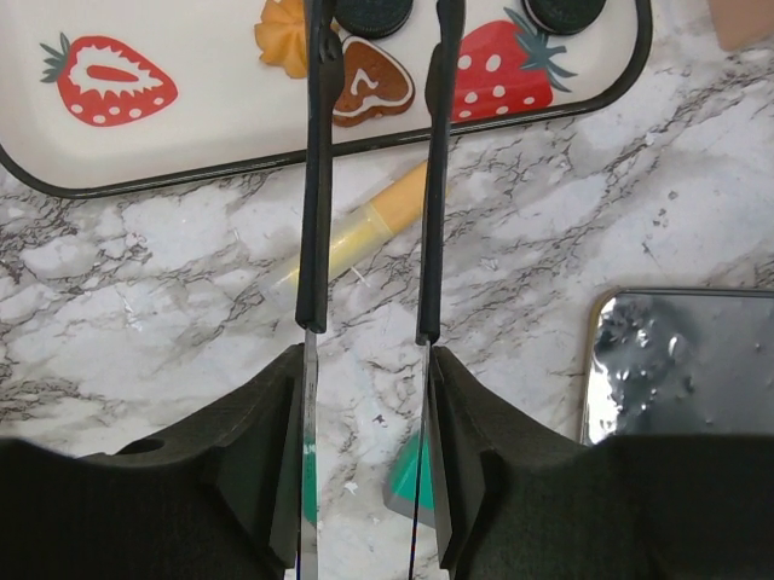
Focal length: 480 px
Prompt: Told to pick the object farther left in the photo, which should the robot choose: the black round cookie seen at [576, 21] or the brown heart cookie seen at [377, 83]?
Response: the brown heart cookie

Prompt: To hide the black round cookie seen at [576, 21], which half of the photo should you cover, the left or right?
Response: right

